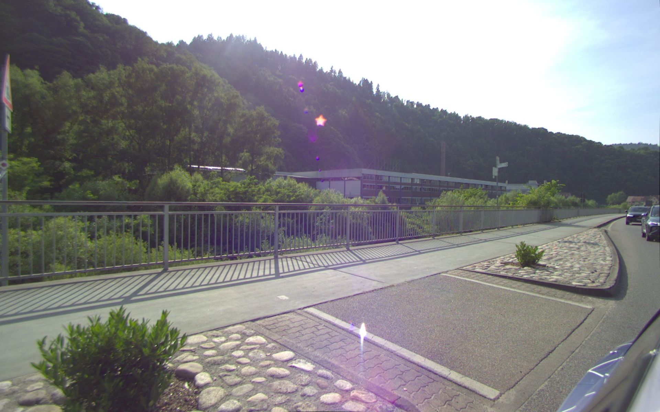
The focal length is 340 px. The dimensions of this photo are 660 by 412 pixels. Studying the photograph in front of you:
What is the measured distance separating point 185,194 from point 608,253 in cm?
3471

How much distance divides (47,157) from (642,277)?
69695 mm

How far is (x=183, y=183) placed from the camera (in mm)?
35706

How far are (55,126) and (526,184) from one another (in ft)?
201

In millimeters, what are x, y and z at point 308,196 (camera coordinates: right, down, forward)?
(-2423, -745, 49485)

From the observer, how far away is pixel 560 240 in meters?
13.3

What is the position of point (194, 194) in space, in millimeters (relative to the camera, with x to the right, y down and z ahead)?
(-14151, -818, 36929)

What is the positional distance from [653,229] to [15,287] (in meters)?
35.2

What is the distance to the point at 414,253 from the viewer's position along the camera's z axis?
8998mm

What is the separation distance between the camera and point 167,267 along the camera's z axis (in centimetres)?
2489

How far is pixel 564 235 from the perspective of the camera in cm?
1532

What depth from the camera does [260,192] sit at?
3822 centimetres

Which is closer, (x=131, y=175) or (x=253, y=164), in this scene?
(x=131, y=175)

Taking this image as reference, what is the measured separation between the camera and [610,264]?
786cm

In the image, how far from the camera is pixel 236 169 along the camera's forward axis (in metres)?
72.1

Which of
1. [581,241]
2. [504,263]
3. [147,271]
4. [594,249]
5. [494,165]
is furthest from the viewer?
[147,271]

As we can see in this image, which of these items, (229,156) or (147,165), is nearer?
(147,165)

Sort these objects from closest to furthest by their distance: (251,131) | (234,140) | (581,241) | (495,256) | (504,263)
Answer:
(504,263) → (495,256) → (581,241) → (234,140) → (251,131)

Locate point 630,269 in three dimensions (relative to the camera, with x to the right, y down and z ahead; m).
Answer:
(7.27, 1.55, 8.14)

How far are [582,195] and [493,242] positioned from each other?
1700 inches

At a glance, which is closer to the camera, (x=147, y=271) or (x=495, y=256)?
(x=495, y=256)

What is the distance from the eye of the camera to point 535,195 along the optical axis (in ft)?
84.6

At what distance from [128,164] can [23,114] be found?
49.4 ft
